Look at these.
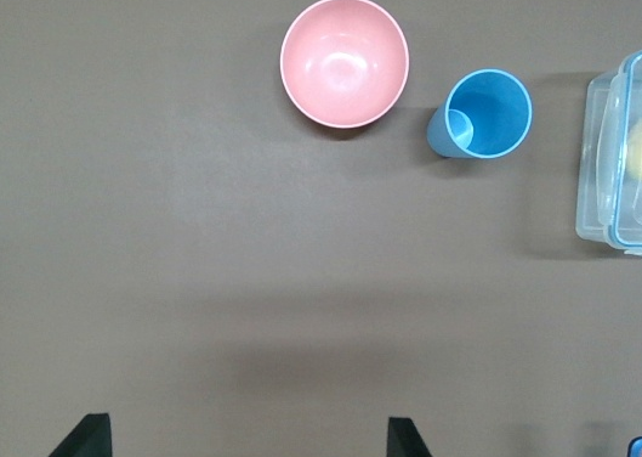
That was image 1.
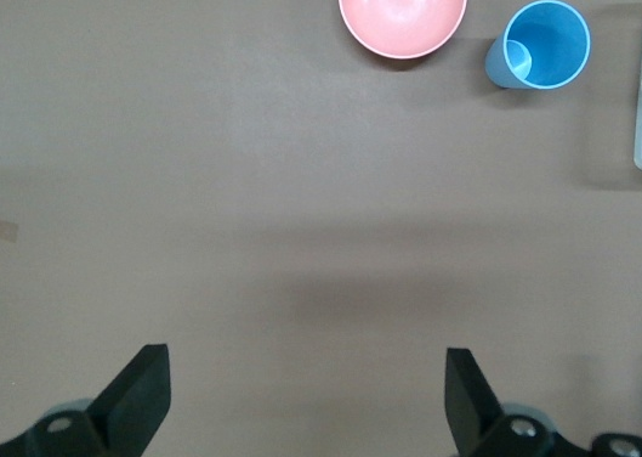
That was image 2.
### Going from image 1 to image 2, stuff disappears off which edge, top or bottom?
Top.

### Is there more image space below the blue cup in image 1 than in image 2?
No.

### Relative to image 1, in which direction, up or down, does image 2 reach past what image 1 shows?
Down.

